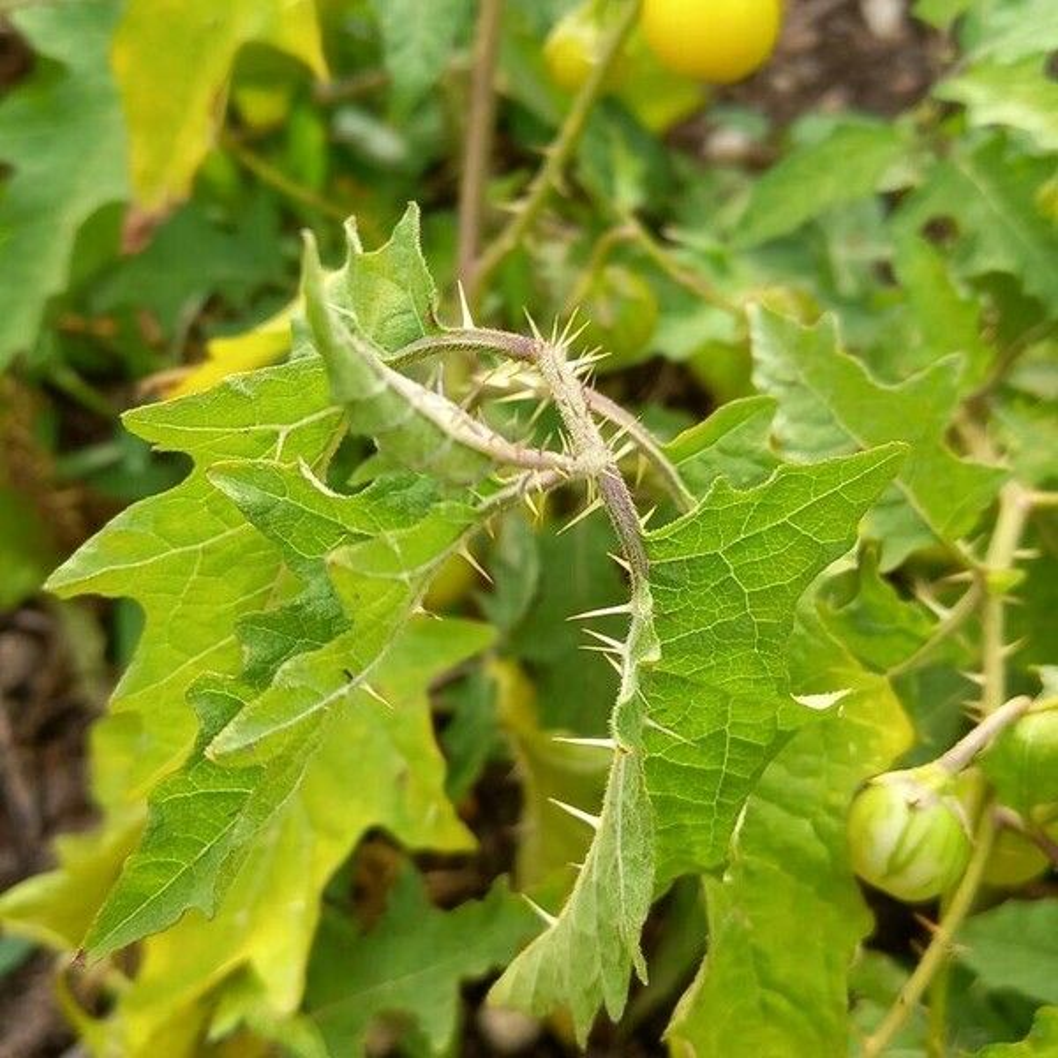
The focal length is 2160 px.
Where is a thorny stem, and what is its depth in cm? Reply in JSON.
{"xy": [990, 709], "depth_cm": 35.1}
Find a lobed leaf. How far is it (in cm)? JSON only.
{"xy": [794, 880], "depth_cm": 34.0}
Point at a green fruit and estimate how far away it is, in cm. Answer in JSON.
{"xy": [908, 833], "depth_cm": 32.7}
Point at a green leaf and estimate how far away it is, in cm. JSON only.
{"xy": [709, 739], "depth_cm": 31.1}
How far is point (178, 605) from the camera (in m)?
0.33
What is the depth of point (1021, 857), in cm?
35.8
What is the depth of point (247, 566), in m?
0.33
